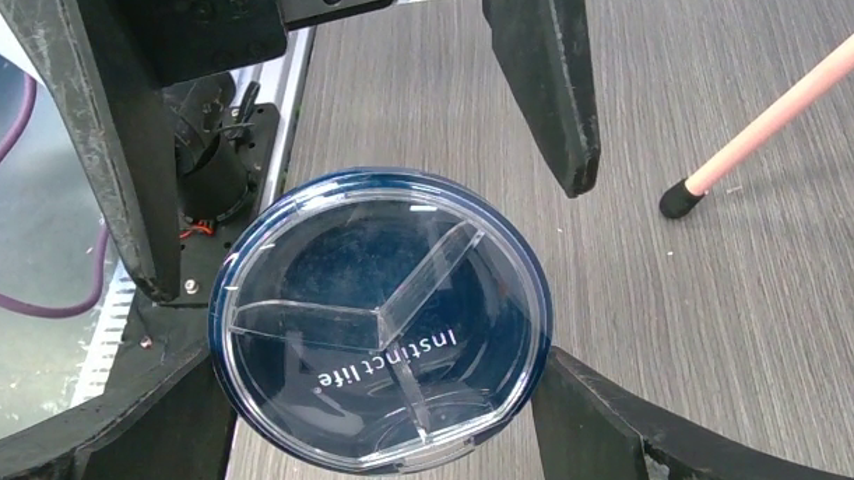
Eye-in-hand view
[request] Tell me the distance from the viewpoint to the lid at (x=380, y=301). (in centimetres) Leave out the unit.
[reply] 12.9
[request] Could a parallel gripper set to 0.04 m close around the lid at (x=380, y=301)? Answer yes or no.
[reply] no
